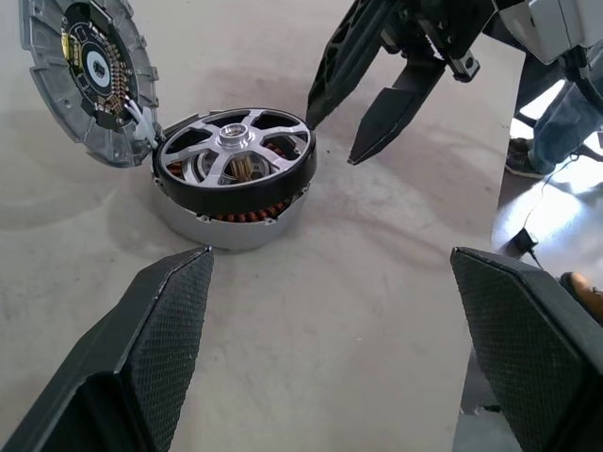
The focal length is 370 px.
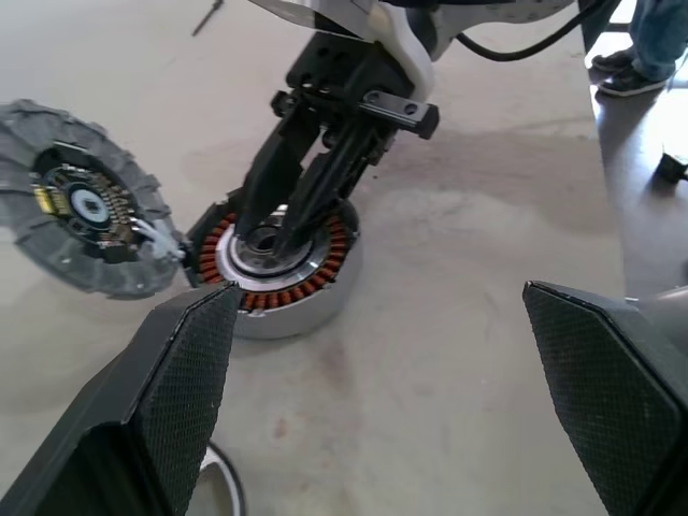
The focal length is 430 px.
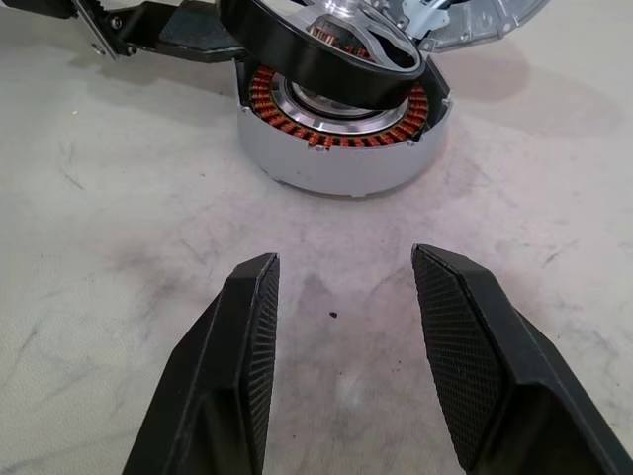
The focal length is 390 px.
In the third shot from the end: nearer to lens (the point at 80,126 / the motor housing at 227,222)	The point at 80,126.
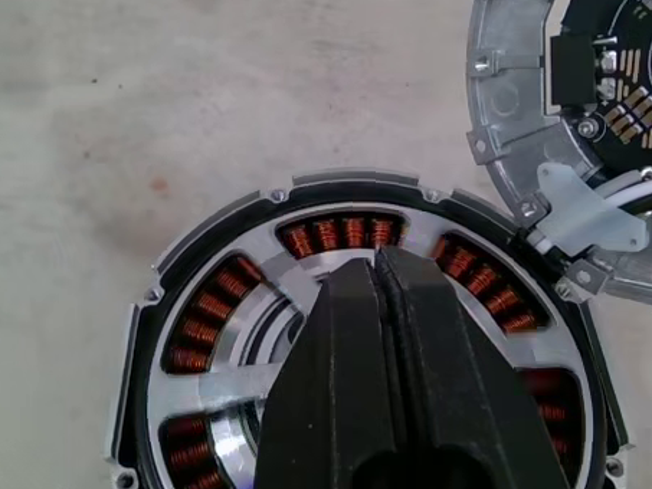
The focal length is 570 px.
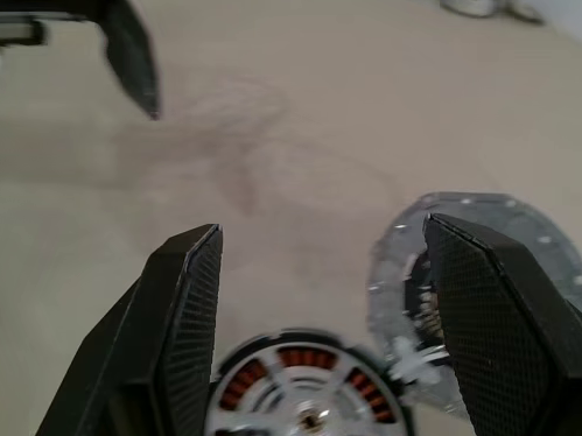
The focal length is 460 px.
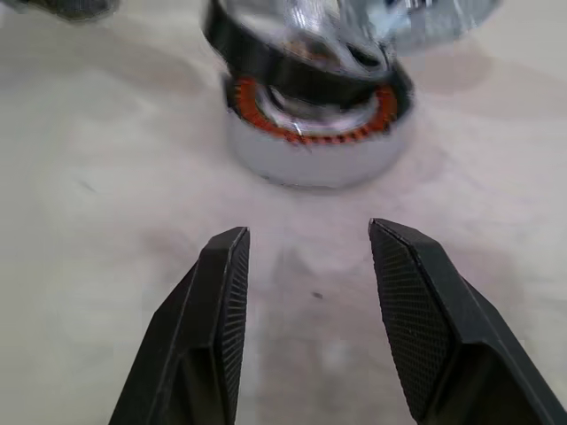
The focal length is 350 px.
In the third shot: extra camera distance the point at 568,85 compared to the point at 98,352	103 mm.
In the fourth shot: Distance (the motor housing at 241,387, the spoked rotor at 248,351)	9 mm.
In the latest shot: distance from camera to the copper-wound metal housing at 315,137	153 mm.
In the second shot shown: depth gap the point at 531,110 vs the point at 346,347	117 mm.
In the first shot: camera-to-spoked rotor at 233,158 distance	196 mm.
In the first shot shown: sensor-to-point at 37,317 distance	166 mm.
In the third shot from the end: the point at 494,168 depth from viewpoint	119 mm.
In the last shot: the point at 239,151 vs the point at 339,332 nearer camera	The point at 339,332.
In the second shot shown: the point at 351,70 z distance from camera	186 mm.
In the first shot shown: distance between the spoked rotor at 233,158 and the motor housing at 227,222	34 mm.
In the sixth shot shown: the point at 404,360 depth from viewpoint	79 mm.
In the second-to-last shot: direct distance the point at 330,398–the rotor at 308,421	14 mm.
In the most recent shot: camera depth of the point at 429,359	67 mm.
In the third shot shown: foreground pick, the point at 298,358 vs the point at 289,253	The point at 298,358.
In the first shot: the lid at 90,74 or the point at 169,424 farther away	The lid at 90,74.
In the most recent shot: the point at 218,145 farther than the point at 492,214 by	32 mm.
